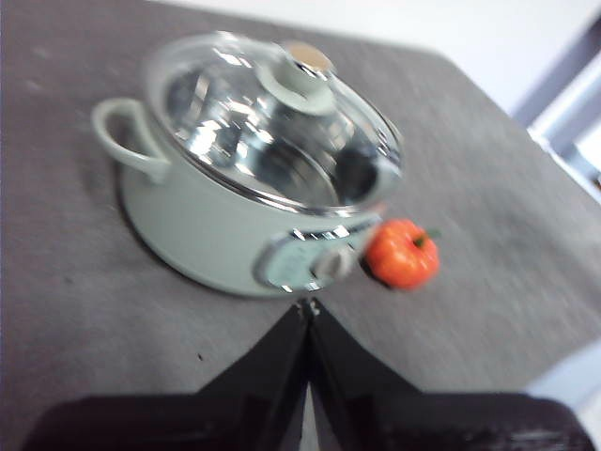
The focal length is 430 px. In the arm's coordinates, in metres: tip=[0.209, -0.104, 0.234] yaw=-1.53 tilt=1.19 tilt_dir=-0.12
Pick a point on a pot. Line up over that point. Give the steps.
Pot: pixel (226, 221)
Spot straight below the gripper: below the image
Offset right in the image: about -0.016 m
Offset up in the image: about 0.151 m
Image right, in the arm's axes = (cos(yaw), sin(yaw)) = (cos(-1.53), sin(-1.53)) = (0.041, -0.999)
Image up, in the arm's axes = (-sin(yaw), cos(yaw)) = (0.999, 0.041)
Move = offset right * image right + offset up * image up = -0.016 * (0.041, -0.999) + 0.151 * (0.999, 0.041) = (0.150, 0.022) m
Goal = tip + move = (0.209, -0.104) + (0.150, 0.022) = (0.359, -0.082) m
Length of the move = sqrt(0.150^2 + 0.022^2) = 0.152 m
Lined up before moving (within 0.02 m)? 0.152 >= 0.02, so no
